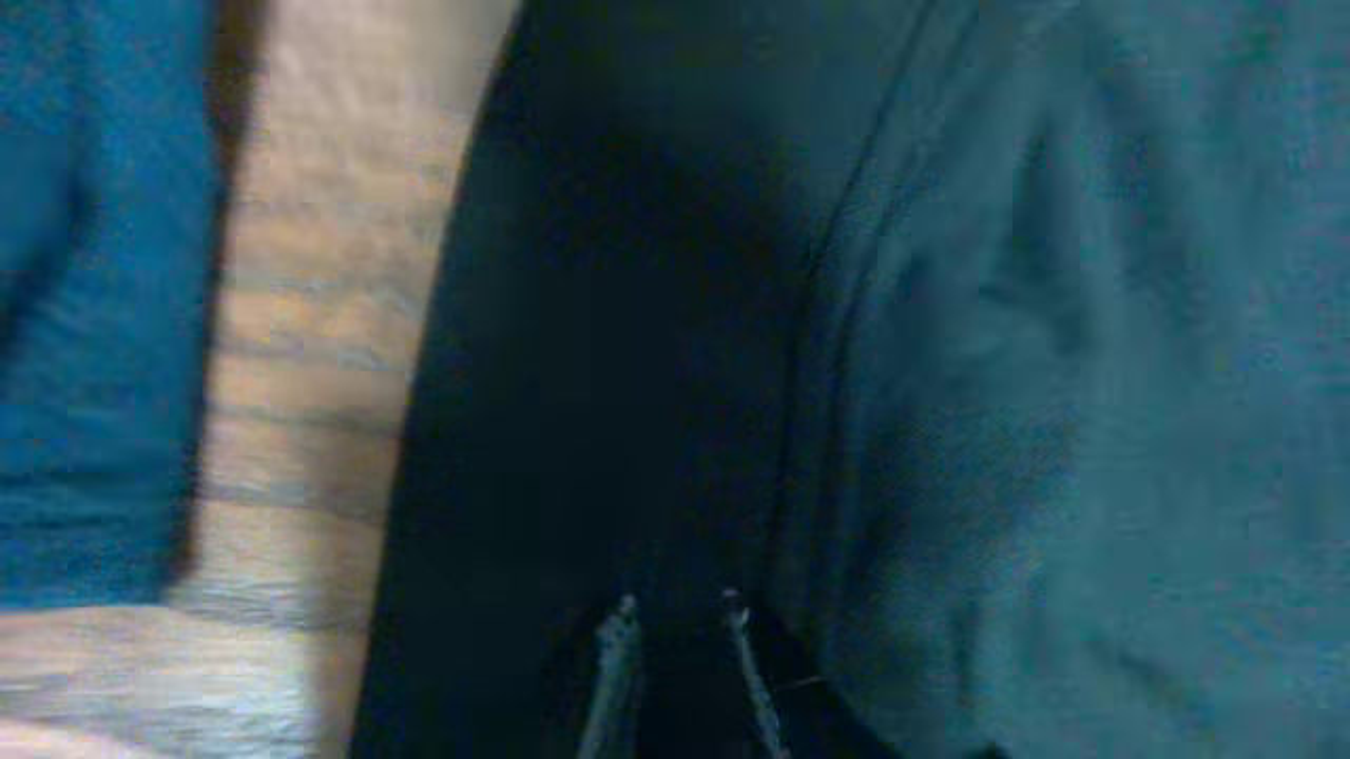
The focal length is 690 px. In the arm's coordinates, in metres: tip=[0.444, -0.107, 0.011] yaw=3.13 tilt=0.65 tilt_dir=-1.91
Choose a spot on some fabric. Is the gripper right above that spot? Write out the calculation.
Fabric: pixel (106, 146)
Going straight down, the gripper lands at: (649, 602)
Offset right in the image ≈ -0.076 m
Offset up in the image ≈ 0.061 m
Image right, in the arm's axes = (cos(yaw), sin(yaw)) = (cos(3.13), sin(3.13)) = (-1.000, 0.012)
Image up, in the arm's axes = (-sin(yaw), cos(yaw)) = (-0.012, -1.000)
Move = offset right × image right + offset up × image up = -0.076 × (-1.000, 0.012) + 0.061 × (-0.012, -1.000) = (0.075, -0.062) m
Target = tip + move = (0.444, -0.107) + (0.075, -0.062) = (0.519, -0.169) m
Distance to move = √(0.075² + (-0.062)²) = 0.097 m
Lined up (within 0.02 m)? 0.097 ≥ 0.02, so no
